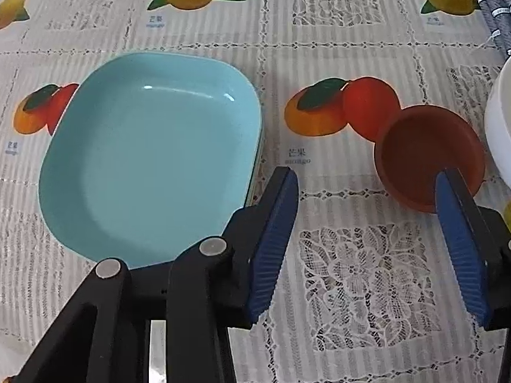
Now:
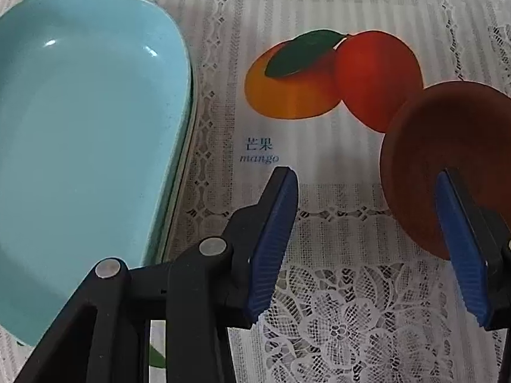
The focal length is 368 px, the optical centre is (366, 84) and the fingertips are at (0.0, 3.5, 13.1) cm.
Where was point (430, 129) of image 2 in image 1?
[405, 138]
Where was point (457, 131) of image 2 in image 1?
[421, 137]
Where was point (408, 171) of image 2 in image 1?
[393, 165]
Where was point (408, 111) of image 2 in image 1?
[388, 126]
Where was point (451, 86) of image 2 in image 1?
[417, 109]
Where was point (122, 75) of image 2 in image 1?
[202, 112]
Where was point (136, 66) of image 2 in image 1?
[214, 108]
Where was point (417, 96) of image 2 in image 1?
[394, 117]
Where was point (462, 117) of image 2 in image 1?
[426, 129]
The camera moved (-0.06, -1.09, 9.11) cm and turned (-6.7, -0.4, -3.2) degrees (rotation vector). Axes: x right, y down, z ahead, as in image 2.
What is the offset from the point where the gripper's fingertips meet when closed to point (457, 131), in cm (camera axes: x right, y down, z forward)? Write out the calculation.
Same point in image 1: (421, 137)
Lens distortion: small
With the camera's turn undone = (421, 137) rotated by (6.7, 0.4, 3.2) degrees = (421, 97)
Shift in x = 421 − 457 = -36 px
Pixels from centre = 421 − 366 = 55 px
Depth = (focal length × move right − pixels from centre × move ahead) / shift = (368 × (-0.06) − 55 × 9.11) / (-36) = (-22.08 − 501.05) / (-36) = -523.13 / (-36) = 14.5 cm
Right of the camera = (x − centre x) × depth / focal length = (457 − 366) × 14.5 / 368 = 3.6 cm
Down from the camera = (y − centre y) × depth / focal length = (131 − 84) × 14.5 / 368 = 1.9 cm
Offset = (right, down, depth) − fingertips = (3.6, 1.9, 14.5) − (0.0, 3.5, 13.1) = (3.6, -1.6, 1.4) cm
Between the fingers? no
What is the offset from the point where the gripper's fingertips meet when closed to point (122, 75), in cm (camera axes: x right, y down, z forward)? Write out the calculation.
Same point in image 1: (202, 112)
Lens distortion: too large to triangulate
Depth by eye ≈ 13.7 cm
Right of the camera ≈ -10.9 cm
Down from the camera ≈ -0.4 cm
Offset = (right, down, depth) − fingertips = (-10.9, -0.4, 13.7) − (0.0, 3.5, 13.1) = (-10.9, -3.9, 0.6) cm
Between the fingers? no
